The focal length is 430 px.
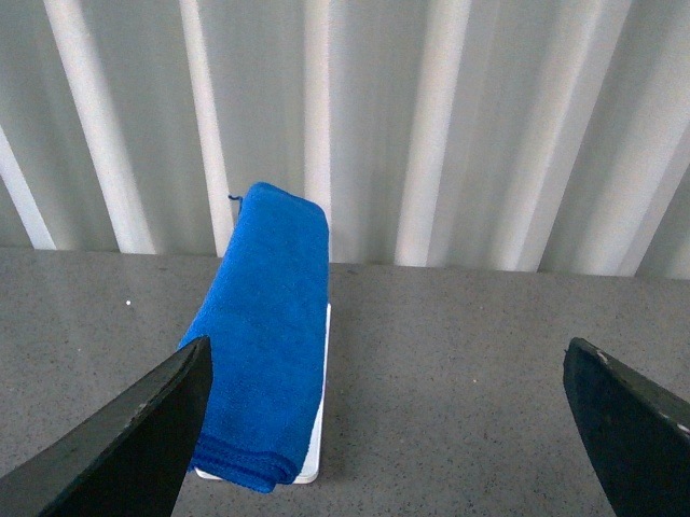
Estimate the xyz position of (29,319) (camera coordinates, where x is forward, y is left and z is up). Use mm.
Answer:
(541, 399, -68)

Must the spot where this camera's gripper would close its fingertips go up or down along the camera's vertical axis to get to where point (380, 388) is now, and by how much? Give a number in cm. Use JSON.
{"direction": "down", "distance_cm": 11.2}

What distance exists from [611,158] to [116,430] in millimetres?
716

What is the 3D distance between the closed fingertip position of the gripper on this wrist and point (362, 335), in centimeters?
44.2

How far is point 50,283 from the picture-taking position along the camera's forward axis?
607 millimetres

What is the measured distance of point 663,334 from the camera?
0.57 meters

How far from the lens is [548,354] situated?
1.721 feet

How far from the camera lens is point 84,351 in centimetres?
49.7

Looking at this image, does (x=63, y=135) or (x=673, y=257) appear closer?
(x=63, y=135)

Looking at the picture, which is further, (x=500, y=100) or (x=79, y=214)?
(x=79, y=214)

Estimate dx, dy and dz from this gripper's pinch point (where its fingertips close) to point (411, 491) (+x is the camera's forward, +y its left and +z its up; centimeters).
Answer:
(26.6, -4.9, -17.3)

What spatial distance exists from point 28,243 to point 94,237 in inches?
3.98

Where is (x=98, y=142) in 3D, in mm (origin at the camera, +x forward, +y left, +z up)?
(576, 331, 166)

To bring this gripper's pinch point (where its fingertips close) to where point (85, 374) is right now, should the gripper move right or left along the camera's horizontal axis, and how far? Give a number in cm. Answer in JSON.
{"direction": "left", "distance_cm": 29.2}

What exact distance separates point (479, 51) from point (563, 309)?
1.202ft

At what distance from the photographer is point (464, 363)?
50.6 cm

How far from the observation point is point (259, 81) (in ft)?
1.85

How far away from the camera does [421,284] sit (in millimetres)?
644

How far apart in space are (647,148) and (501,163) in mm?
186

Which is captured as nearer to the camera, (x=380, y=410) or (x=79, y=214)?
(x=380, y=410)

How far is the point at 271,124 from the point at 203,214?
0.18 meters

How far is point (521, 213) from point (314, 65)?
36.4cm

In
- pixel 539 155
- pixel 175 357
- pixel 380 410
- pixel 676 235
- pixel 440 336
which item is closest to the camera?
pixel 175 357

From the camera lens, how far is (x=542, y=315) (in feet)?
1.95

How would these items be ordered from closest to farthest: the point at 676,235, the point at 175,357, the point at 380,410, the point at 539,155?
1. the point at 175,357
2. the point at 380,410
3. the point at 539,155
4. the point at 676,235

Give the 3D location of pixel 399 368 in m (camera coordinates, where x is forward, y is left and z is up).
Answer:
(0.492, -0.063, -0.118)

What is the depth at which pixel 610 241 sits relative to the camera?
0.66 meters
